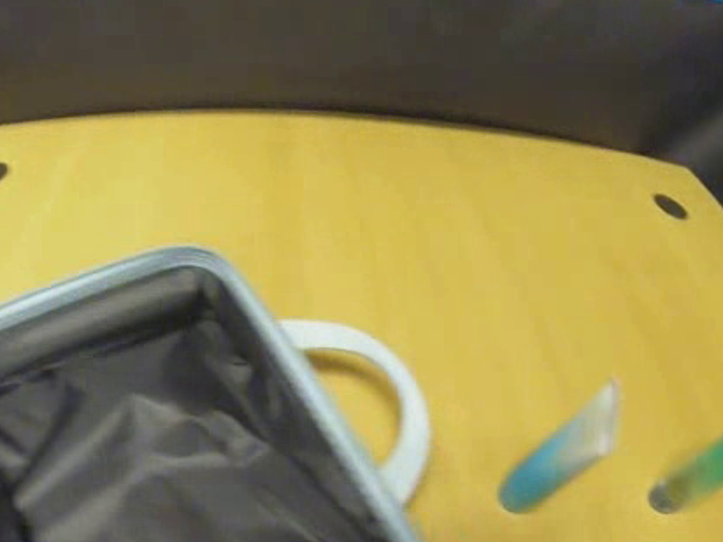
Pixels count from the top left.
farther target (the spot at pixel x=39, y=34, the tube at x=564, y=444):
The spot at pixel x=39, y=34.
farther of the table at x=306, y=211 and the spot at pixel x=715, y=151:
The spot at pixel x=715, y=151.
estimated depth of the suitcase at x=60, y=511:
264 mm.
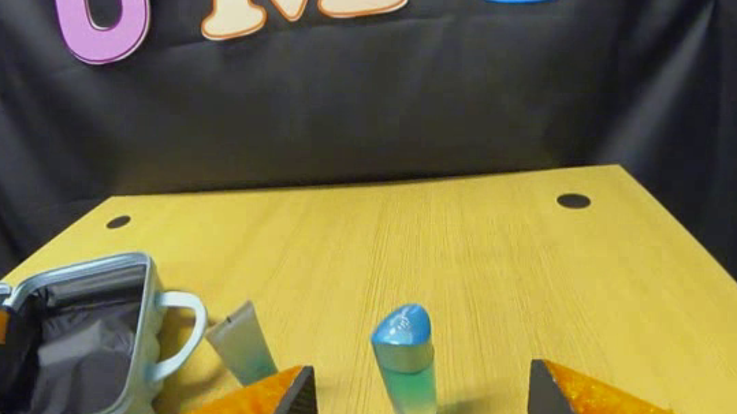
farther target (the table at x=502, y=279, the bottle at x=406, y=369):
The table.
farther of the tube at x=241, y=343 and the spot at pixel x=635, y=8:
The spot at pixel x=635, y=8.
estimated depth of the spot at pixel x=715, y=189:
736 mm.
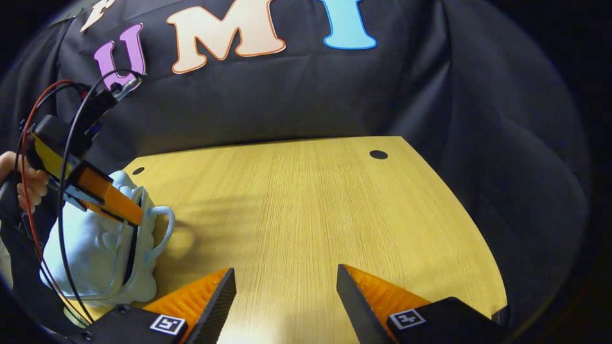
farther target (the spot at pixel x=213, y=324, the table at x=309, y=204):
The table at x=309, y=204.
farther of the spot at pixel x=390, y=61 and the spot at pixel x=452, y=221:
The spot at pixel x=390, y=61.
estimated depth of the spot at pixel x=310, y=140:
727 mm.
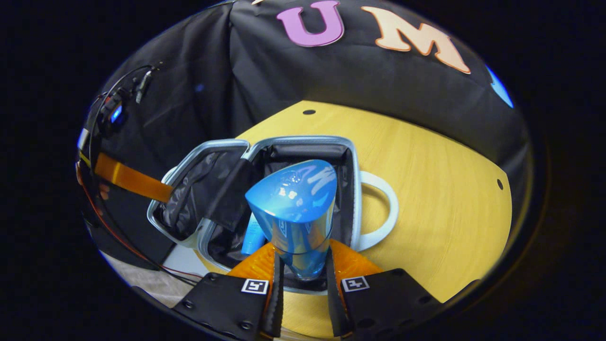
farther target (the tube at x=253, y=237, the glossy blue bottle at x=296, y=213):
The tube.
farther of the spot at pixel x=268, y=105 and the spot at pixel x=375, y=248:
The spot at pixel x=268, y=105.
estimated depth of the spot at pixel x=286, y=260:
91 mm.
